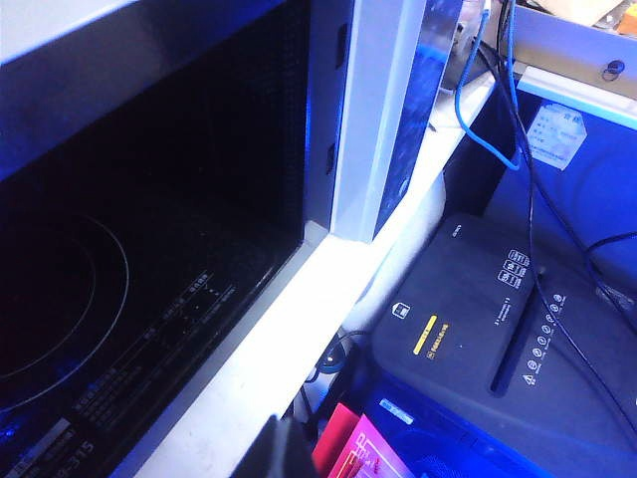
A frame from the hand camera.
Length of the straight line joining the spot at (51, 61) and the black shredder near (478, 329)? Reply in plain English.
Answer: The straight-line distance between the spot at (51, 61) and the black shredder near (478, 329) is 61.8 cm.
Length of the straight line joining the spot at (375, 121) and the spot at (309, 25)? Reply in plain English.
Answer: The straight-line distance between the spot at (375, 121) and the spot at (309, 25) is 8.7 cm.
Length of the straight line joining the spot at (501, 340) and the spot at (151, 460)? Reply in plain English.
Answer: The straight-line distance between the spot at (501, 340) and the spot at (151, 460) is 49.6 cm.
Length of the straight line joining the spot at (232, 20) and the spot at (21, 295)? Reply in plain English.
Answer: The straight-line distance between the spot at (232, 20) and the spot at (21, 295) is 24.3 cm.
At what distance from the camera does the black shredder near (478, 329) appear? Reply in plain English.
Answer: The estimated depth of the black shredder near (478, 329) from the camera is 63.3 cm.
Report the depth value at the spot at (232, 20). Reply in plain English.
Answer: From the viewpoint of this photo, the spot at (232, 20) is 15.8 cm away.
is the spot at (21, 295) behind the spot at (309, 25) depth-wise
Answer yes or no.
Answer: yes
